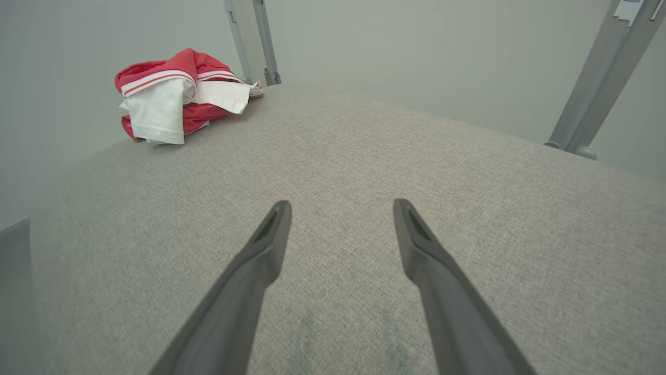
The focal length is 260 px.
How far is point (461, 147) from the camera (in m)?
0.267
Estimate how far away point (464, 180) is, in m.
0.225
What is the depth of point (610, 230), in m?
0.174
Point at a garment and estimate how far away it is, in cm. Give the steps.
Position in the image: (183, 91)
Edge pixels: (129, 112), (240, 80)
Size in the image = √((240 − 129)² + (112 − 80)²) = 116 px
Real size ≈ 14.8 cm
Distance from the camera = focal length × real size ÷ size in the image = 260 × 14.8 ÷ 116 = 33.2 cm
